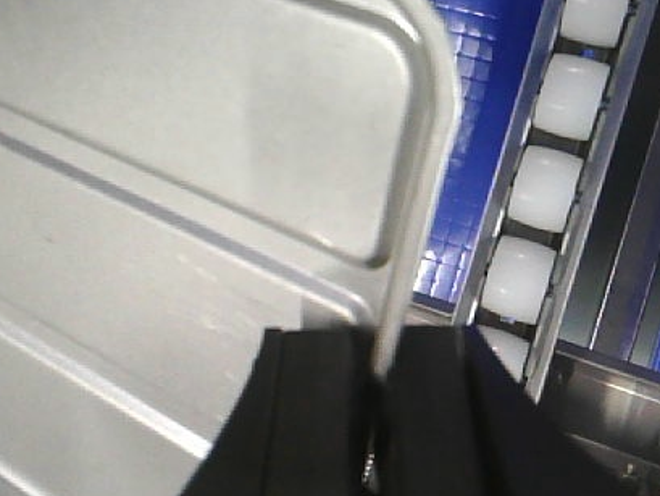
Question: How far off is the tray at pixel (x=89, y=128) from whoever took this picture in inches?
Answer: 5.7 inches.

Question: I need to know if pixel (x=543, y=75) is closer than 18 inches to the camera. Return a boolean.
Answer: True

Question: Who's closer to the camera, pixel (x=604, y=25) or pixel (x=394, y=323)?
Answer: Pixel (x=394, y=323).

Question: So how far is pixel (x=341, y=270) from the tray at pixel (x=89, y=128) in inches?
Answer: 2.2 inches.

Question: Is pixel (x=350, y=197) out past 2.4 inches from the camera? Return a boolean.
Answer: True

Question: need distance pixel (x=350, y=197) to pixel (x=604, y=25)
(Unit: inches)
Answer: 7.5 inches.

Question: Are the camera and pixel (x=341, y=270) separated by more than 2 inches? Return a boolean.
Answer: True

